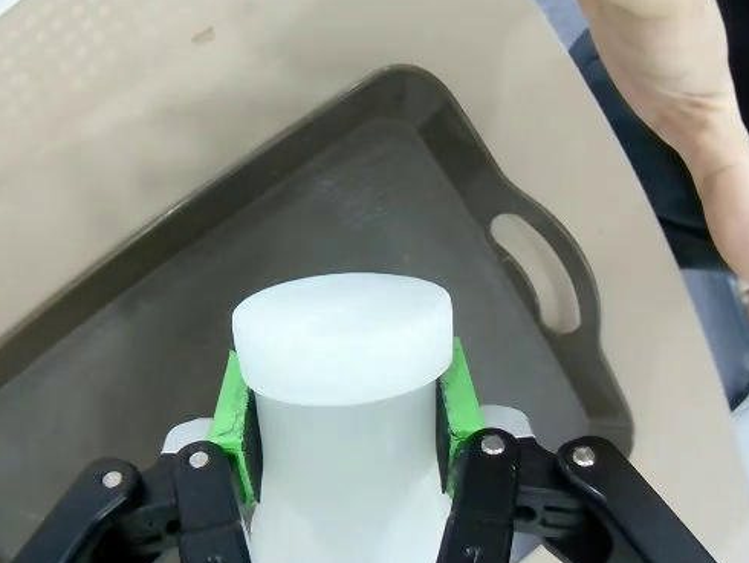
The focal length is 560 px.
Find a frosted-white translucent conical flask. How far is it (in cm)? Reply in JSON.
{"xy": [346, 354], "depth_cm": 11.0}
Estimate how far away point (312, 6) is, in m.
0.285
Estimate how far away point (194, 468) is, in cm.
9.9
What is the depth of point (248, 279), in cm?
28.1
